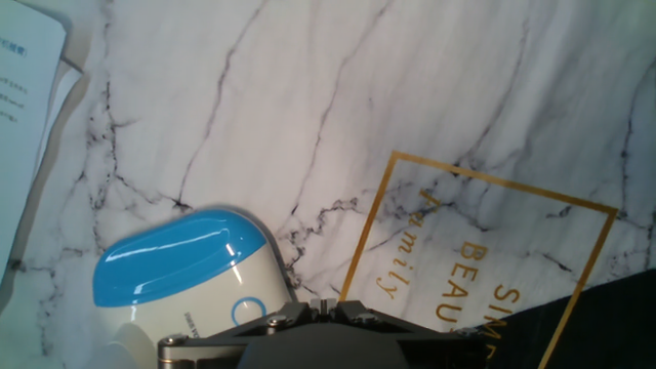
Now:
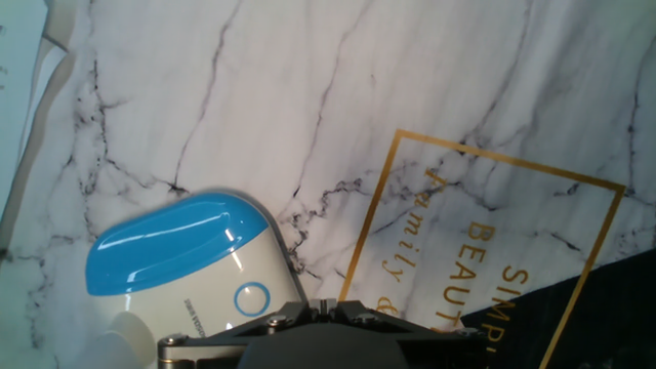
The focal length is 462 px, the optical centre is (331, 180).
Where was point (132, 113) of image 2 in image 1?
[141, 132]
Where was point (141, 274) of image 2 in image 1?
[148, 286]
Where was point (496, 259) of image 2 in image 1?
[488, 278]
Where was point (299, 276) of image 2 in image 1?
[296, 291]
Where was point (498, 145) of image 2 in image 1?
[492, 167]
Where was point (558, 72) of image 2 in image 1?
[549, 98]
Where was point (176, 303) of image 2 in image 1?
[177, 316]
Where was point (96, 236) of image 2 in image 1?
[104, 249]
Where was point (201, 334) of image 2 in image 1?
hidden
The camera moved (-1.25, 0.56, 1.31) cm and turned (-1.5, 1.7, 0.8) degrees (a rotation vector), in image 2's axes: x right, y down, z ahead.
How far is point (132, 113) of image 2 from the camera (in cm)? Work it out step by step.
Match in image 1: (141, 132)
Lens distortion: small
With the camera's turn undone = (141, 132) rotated by (1.5, -1.7, -0.8) degrees = (123, 122)
Shift in x = 123 - 132 = -9 px, too small to triangulate
Estimated depth ≈ 36.4 cm
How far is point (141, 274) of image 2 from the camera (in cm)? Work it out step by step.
Match in image 1: (148, 286)
Lens distortion: small
With the camera's turn undone = (148, 286) rotated by (1.5, -1.7, -0.8) degrees = (134, 277)
Shift in x = 134 - 141 = -7 px, too small to triangulate
Estimated depth ≈ 35.2 cm
